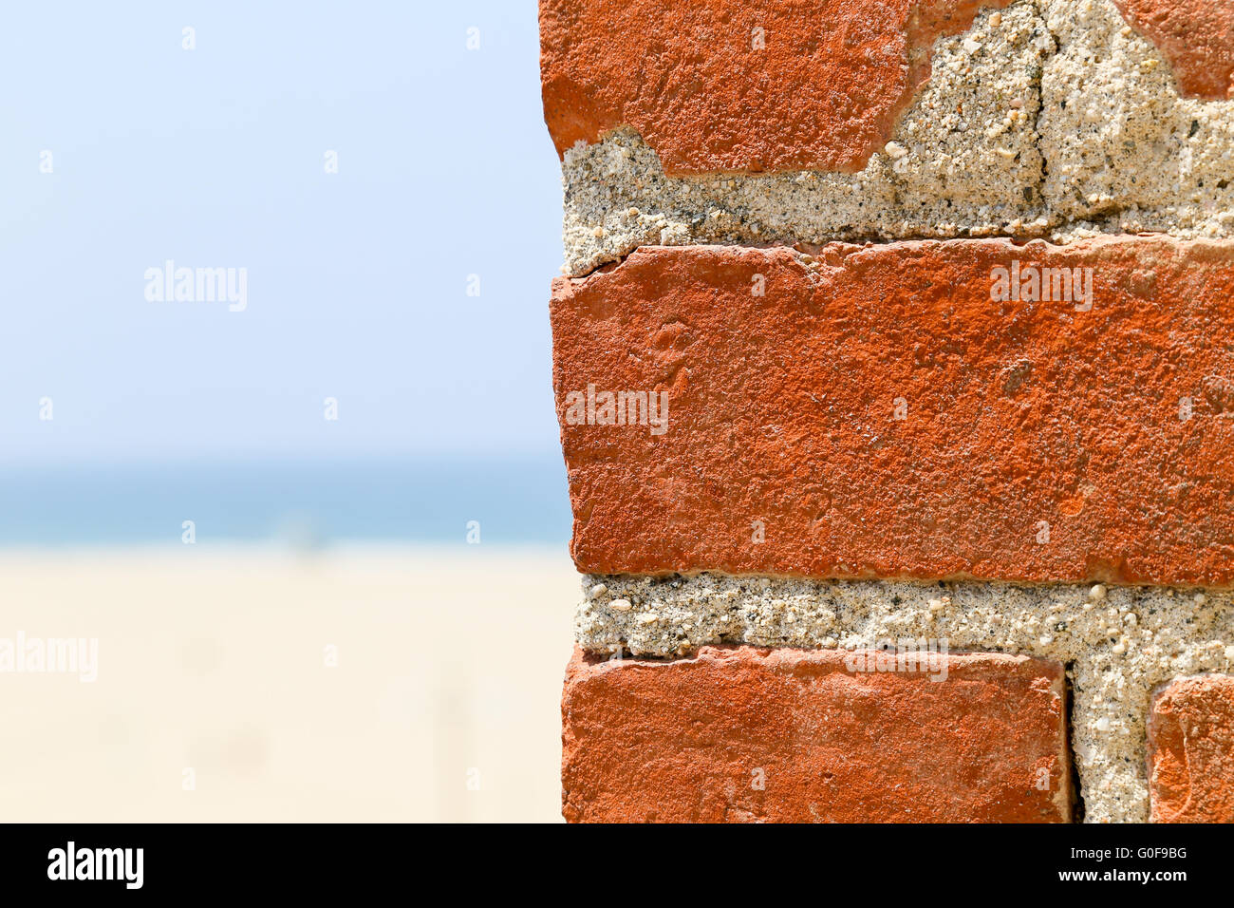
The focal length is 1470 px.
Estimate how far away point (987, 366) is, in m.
0.277
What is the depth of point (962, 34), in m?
0.283
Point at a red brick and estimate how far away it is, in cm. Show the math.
Location: (813, 739)
Opposite edges: (562, 739), (1065, 743)
Size in pixels = √((1065 − 562)² + (743 − 739)²) = 503 px
Actual size ≈ 9.8 cm
Distance = focal length × actual size / size in pixels = 1470 × 9.8 / 503 = 28.6 cm
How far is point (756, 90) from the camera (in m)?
0.289
